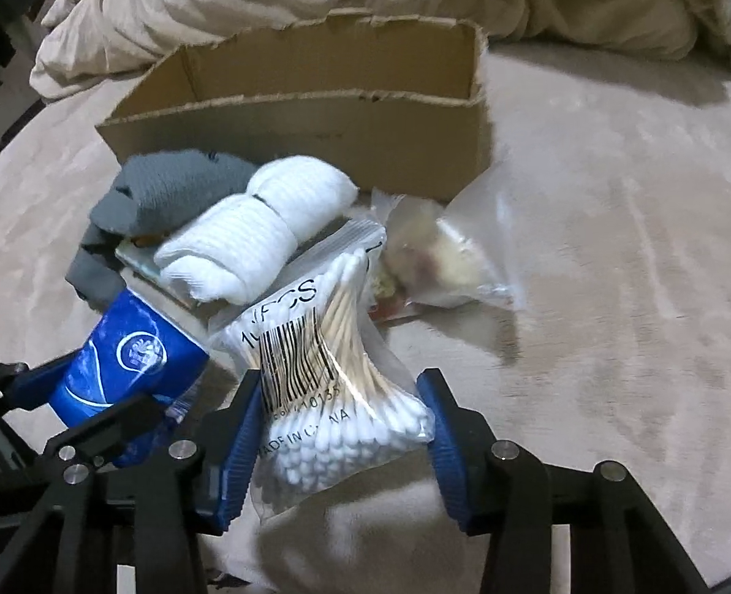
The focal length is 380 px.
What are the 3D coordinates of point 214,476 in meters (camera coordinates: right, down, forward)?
(-0.032, 0.040, 0.071)

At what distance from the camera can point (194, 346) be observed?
0.15 m

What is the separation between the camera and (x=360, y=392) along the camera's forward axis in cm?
10.9

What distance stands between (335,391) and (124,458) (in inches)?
3.90

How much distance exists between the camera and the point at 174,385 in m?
0.14

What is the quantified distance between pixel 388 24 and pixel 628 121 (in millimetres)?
207

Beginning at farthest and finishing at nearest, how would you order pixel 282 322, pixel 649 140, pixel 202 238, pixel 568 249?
pixel 649 140, pixel 568 249, pixel 202 238, pixel 282 322

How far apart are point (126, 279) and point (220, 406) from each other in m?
0.11

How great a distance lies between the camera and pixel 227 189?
0.17 metres

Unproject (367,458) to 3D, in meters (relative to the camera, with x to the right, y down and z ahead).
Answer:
(0.001, 0.048, 0.104)

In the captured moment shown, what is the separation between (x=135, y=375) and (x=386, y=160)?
156mm

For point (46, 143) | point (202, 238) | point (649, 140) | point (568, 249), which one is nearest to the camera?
point (202, 238)

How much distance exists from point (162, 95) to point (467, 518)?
340mm

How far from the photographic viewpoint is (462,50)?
0.717 feet

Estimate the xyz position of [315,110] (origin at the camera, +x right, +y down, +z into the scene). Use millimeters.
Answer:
(-23, -88, 162)

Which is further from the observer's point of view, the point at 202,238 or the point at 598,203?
the point at 598,203

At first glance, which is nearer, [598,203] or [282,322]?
[282,322]

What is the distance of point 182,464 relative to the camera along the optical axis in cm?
7.1

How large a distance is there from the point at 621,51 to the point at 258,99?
17.36 inches

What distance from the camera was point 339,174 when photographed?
0.574ft

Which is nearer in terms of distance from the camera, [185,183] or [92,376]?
[92,376]

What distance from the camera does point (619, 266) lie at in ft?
0.55

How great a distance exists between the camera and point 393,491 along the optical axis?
140 millimetres
